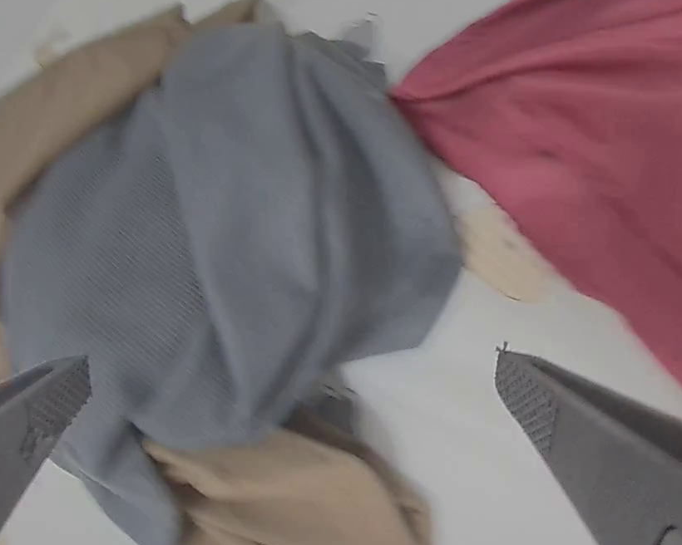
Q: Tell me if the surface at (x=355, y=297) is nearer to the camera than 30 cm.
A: yes
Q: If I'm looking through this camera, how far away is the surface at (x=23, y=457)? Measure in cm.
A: 7.1
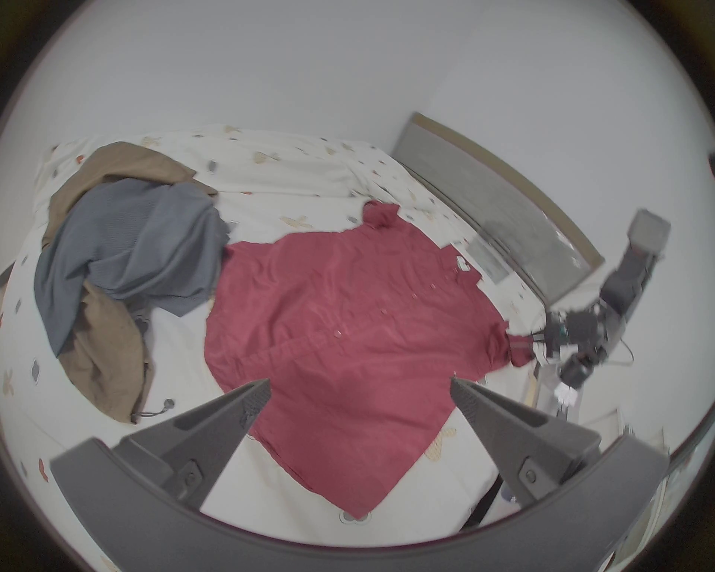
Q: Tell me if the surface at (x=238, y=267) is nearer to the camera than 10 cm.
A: no
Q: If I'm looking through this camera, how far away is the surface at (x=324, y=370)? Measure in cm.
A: 25.6
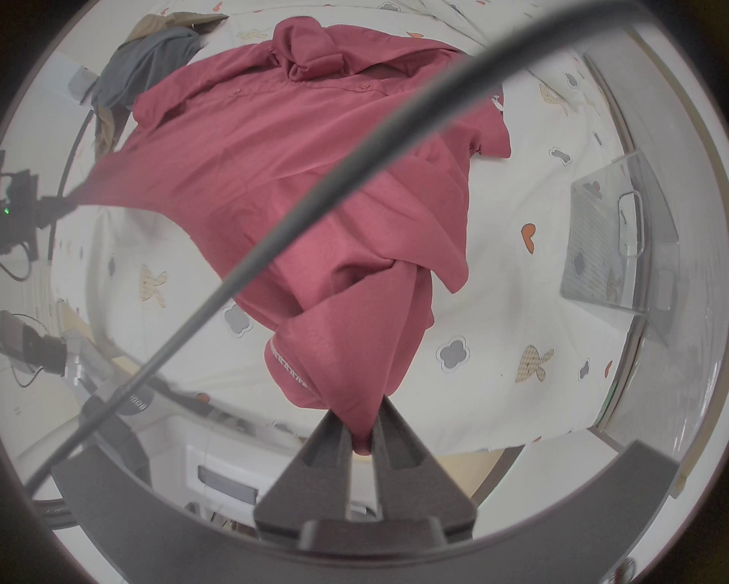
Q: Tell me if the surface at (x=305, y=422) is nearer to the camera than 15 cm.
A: no
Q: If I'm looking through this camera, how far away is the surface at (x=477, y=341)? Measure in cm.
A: 23.1
